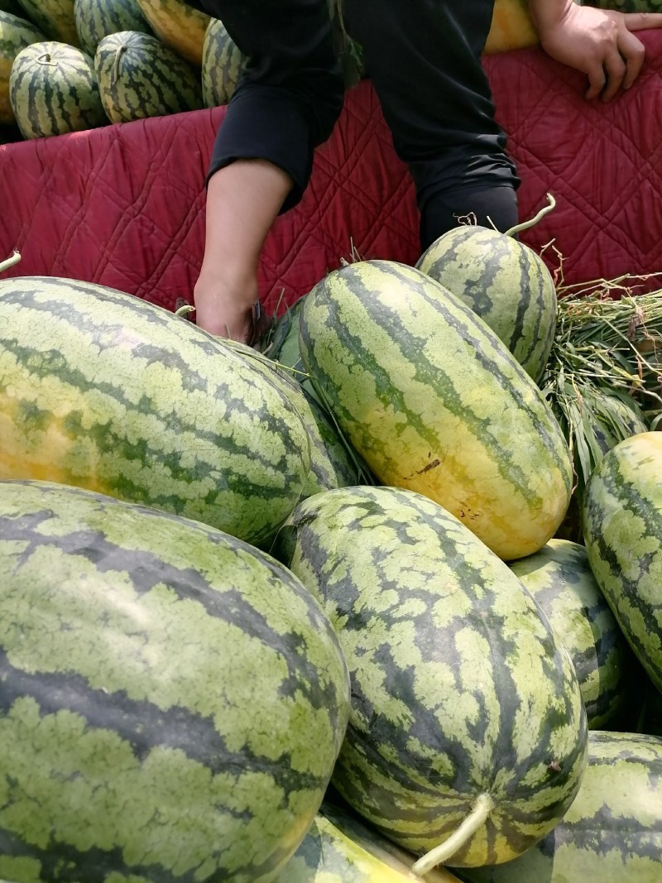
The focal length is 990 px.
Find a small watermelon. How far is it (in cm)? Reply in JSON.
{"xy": [499, 289], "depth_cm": 116.1}
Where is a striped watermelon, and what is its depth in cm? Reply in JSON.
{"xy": [438, 678], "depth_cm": 79.9}
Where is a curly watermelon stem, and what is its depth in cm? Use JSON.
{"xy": [457, 836], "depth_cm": 77.0}
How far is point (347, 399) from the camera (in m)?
1.022
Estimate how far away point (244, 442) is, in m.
0.871
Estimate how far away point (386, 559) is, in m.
0.856
